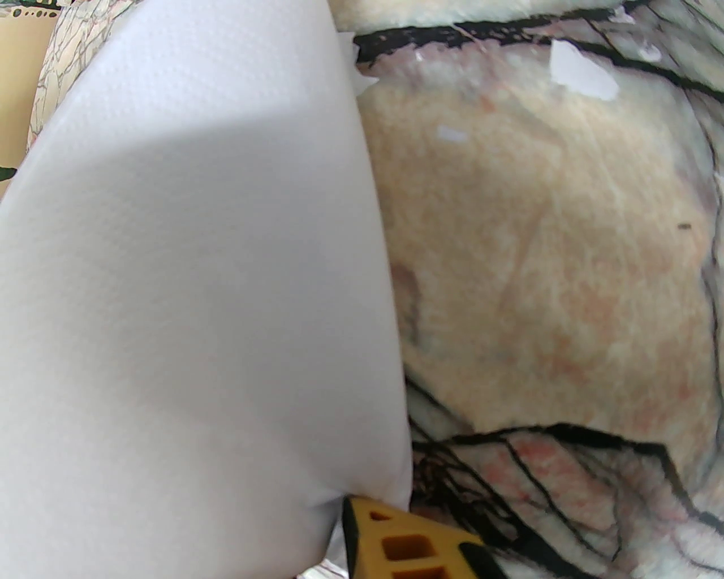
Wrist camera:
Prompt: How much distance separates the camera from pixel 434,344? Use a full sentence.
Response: The distance between the camera and pixel 434,344 comes out to 7.7 centimetres.

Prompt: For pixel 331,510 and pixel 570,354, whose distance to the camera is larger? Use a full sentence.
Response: Of pixel 331,510 and pixel 570,354, the one with the larger depth is pixel 331,510.

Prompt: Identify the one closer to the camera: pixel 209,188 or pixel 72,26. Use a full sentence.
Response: The nearer to the camera, of pixel 209,188 and pixel 72,26, is pixel 209,188.

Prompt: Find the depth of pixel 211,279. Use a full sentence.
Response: From the lens, pixel 211,279 is about 6.0 centimetres away.

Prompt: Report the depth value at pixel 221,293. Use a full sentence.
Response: The distance from the camera to pixel 221,293 is 6.1 centimetres.

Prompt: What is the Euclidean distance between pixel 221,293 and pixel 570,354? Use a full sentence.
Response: Taking depth into account, pixel 221,293 and pixel 570,354 are 6.5 centimetres apart.

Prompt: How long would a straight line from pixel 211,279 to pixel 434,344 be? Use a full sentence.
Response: The straight-line distance between pixel 211,279 and pixel 434,344 is 4.7 centimetres.

